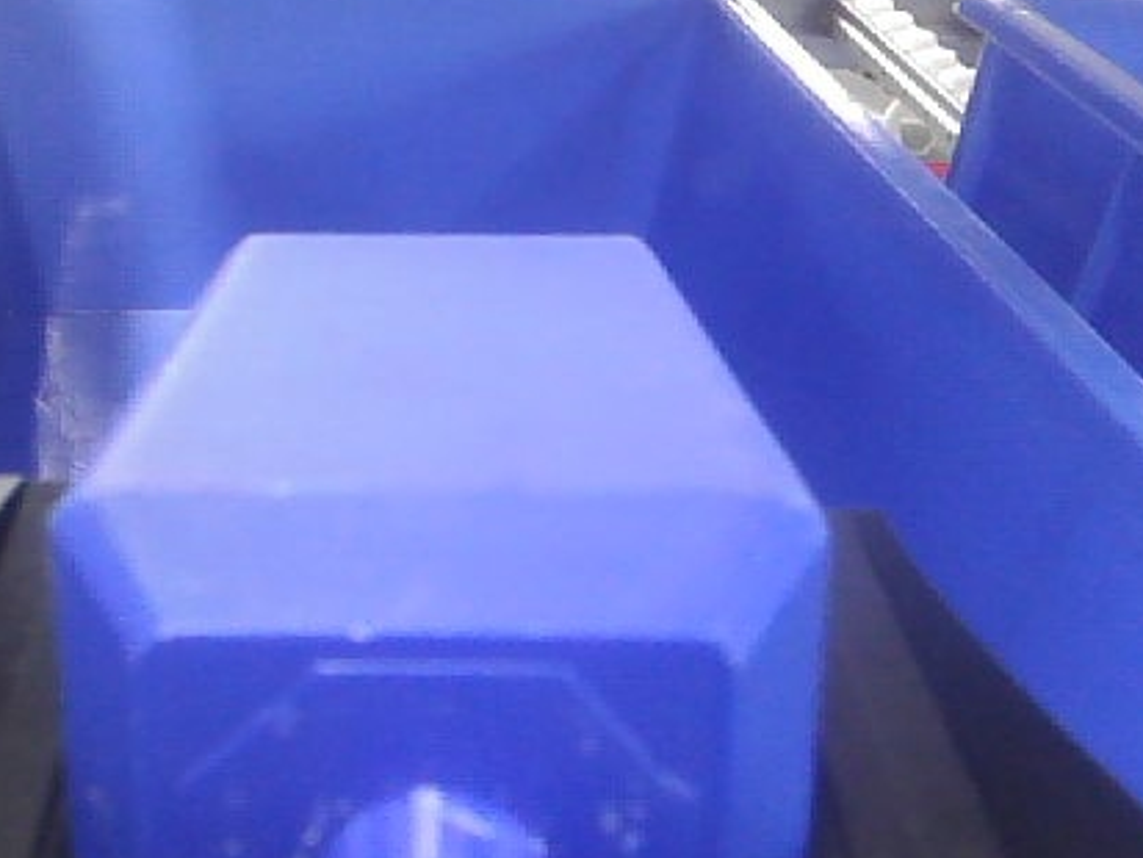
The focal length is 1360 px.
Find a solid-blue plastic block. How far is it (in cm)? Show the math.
Position in the image: (444, 518)
Endpoints: (65, 626), (820, 626)
Size in the image = 820 - 65 = 755 px
Physical size ~ 4.1 cm
Distance = focal length * physical size / size in the image = 1360 * 4.1 / 755 = 7.4 cm
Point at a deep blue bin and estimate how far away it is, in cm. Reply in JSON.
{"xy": [1138, 148], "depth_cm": 52.7}
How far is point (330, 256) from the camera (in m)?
0.126
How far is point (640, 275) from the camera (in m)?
0.118
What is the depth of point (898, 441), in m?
0.454
